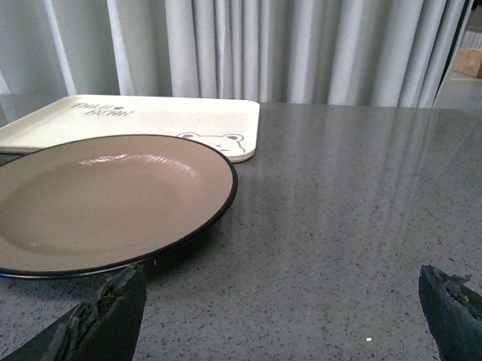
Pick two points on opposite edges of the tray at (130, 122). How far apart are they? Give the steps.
Actual size ≈ 38.9 cm
Edge pixels: (11, 122), (257, 132)
Size in the image = √((257 − 11)² + (132 − 122)²) = 246 px
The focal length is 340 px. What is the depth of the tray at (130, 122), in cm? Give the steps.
Distance = focal length × actual size / size in the image = 340 × 38.9 / 246 = 53.8 cm
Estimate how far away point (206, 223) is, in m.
0.24
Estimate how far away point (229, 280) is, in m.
0.26
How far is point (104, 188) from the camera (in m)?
0.34
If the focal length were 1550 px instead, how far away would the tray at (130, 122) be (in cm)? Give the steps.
Distance = focal length × actual size / size in the image = 1550 × 38.9 / 246 = 245.1 cm
